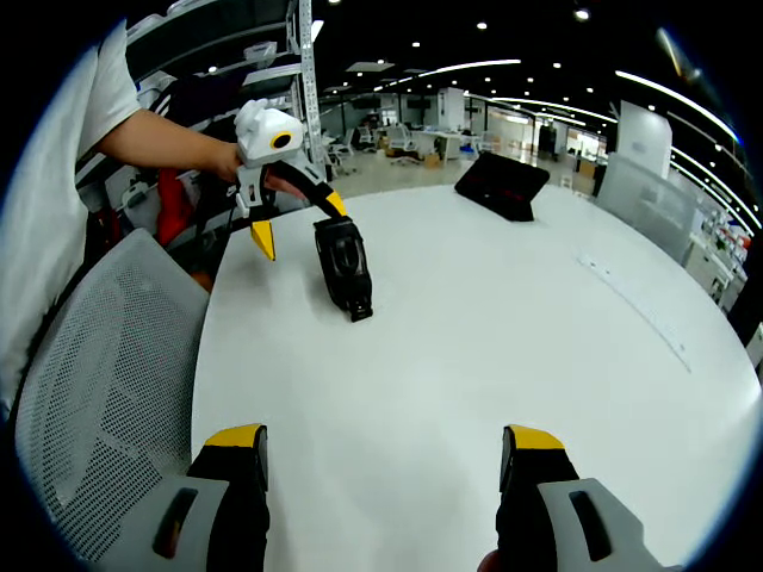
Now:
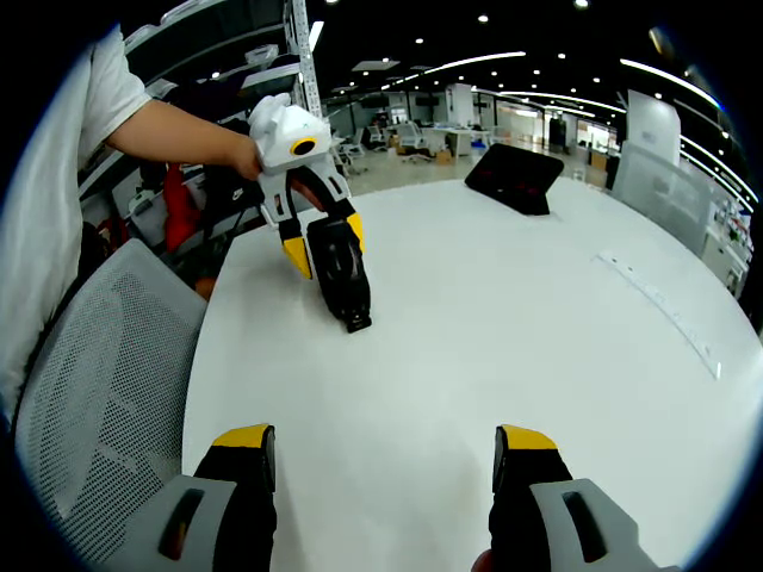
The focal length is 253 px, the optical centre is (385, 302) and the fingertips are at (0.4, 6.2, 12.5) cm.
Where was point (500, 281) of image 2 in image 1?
[488, 281]
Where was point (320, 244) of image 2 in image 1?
[327, 242]
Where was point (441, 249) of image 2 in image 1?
[434, 251]
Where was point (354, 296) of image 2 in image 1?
[357, 288]
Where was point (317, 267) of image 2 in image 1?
[323, 262]
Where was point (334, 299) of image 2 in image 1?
[338, 292]
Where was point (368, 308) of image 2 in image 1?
[369, 300]
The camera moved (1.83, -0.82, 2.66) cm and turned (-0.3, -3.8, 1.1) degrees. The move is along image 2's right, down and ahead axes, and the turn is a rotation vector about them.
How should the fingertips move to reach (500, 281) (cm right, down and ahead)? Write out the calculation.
Match in image 1: (488, 281)
Lens distortion: small
Corrected for the turn = (488, 281) rotated by (0.3, 3.8, -1.1) degrees = (508, 277)
Shift in x = 508 - 500 = 8 px, too small to triangulate
Depth ≈ 26.4 cm
Right of the camera ≈ 12.9 cm
Down from the camera ≈ -2.3 cm
From the fingertips = (right, down, depth) - fingertips = (12.9, -2.3, 26.4) - (0.4, 6.2, 12.5) = (12.5, -8.5, 13.9) cm
Between the fingers? no
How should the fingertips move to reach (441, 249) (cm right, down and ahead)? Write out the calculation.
Match in image 1: (434, 251)
Lens distortion: too large to triangulate
Depth ≈ 32.6 cm
Right of the camera ≈ 7.5 cm
Down from the camera ≈ -7.0 cm
From the fingertips = (right, down, depth) - fingertips = (7.5, -7.0, 32.6) - (0.4, 6.2, 12.5) = (7.1, -13.2, 20.1) cm
Between the fingers? no
